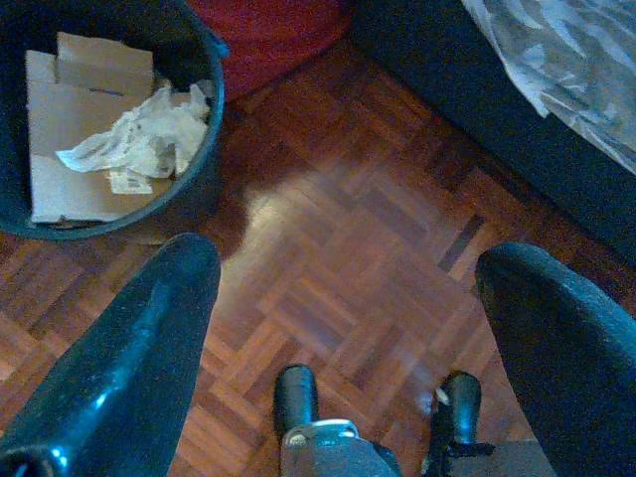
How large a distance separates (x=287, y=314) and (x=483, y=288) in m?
0.56

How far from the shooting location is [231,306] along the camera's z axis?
64.1cm

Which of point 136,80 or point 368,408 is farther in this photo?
point 368,408

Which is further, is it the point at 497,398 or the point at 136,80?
the point at 497,398

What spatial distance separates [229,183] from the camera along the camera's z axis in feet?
2.18

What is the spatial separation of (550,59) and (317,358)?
0.51m

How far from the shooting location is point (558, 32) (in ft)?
1.38

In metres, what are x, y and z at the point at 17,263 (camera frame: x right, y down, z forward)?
(-0.468, 0.035, 0.612)

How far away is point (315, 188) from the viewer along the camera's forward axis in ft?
2.23

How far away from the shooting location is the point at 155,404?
6.3 cm

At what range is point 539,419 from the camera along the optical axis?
77 mm

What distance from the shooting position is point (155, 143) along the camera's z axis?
0.48 meters

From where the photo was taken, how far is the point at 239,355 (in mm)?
628

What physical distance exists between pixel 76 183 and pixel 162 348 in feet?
1.55

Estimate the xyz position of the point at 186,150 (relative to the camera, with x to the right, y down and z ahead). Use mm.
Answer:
(-159, -106, 471)

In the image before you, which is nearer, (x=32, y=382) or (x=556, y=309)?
(x=556, y=309)

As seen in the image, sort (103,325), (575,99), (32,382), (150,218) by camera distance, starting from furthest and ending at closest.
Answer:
1. (32,382)
2. (575,99)
3. (150,218)
4. (103,325)

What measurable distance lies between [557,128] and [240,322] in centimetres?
52.7

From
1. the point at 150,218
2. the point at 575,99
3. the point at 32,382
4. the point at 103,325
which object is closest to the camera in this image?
the point at 103,325

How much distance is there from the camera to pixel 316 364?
2.089 ft

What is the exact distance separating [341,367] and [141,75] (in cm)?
49.9

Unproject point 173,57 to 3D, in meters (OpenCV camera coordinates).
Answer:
(-0.177, -0.221, 0.477)

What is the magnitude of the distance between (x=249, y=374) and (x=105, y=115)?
16.28 inches
